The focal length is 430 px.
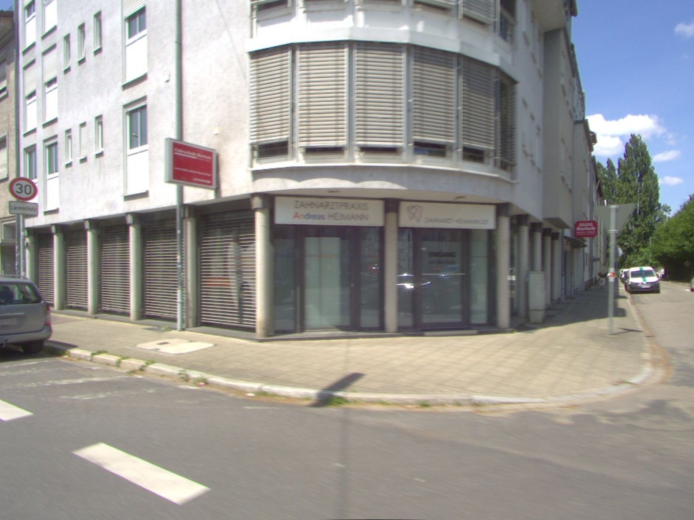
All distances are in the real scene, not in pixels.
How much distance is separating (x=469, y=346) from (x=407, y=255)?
7.94 feet

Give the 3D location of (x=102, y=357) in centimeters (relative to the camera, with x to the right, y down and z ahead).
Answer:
(-422, 162, 762)

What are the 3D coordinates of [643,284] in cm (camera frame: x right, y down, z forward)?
(1988, 154, 2743)

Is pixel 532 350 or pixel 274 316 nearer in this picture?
pixel 532 350

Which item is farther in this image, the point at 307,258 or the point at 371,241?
the point at 371,241

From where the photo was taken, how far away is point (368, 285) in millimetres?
9184

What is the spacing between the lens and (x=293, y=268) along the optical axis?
29.3 ft

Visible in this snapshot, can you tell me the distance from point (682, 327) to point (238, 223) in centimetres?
1201

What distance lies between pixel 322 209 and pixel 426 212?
221 cm

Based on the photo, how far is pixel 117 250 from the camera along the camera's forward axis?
13.3 metres

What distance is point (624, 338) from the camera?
29.1 feet

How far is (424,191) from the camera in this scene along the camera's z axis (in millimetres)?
8003

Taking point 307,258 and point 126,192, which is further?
point 126,192

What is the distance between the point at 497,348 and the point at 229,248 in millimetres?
5975

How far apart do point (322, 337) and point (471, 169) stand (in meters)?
4.39

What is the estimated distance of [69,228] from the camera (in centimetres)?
1452

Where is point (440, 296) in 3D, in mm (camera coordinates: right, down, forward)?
(2101, 784, 9451)

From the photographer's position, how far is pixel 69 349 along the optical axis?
845 cm

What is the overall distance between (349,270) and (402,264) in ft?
3.89

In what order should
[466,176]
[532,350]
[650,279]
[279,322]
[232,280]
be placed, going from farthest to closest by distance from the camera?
[650,279]
[232,280]
[279,322]
[466,176]
[532,350]

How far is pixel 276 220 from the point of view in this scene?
335 inches

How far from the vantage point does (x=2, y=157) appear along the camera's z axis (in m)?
17.9

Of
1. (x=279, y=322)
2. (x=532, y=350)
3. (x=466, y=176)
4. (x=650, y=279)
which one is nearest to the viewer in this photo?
(x=532, y=350)
